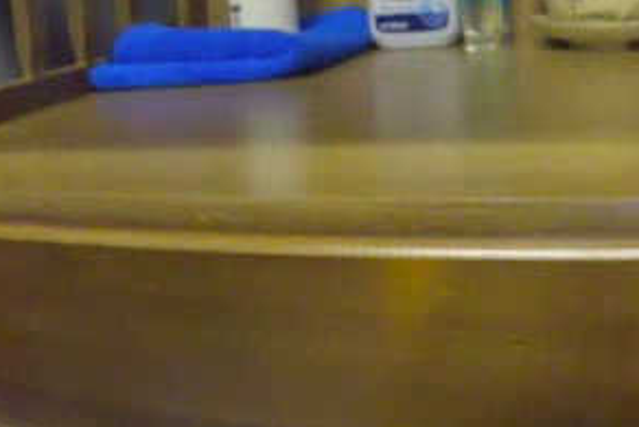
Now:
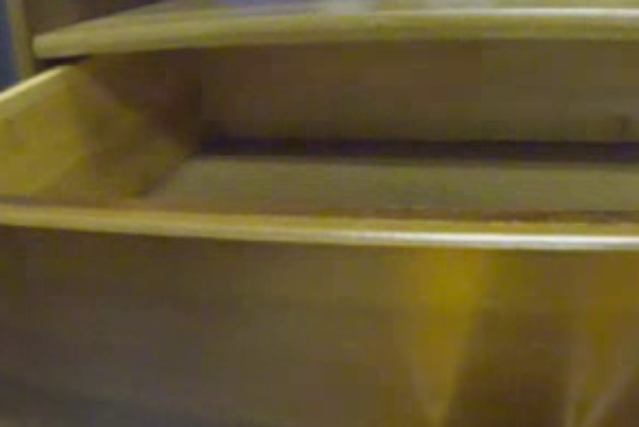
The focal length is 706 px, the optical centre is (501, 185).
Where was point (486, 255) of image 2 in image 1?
moved
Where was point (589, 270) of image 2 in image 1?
moved
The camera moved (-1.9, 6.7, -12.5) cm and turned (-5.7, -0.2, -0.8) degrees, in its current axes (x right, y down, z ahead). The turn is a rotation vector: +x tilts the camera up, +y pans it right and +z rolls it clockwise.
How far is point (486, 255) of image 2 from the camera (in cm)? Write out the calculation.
Match in image 1: it moved, so can't triangulate
Depth ≈ 11.9 cm
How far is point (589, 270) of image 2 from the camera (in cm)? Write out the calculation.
Match in image 1: it moved, so can't triangulate
Depth ≈ 11.9 cm
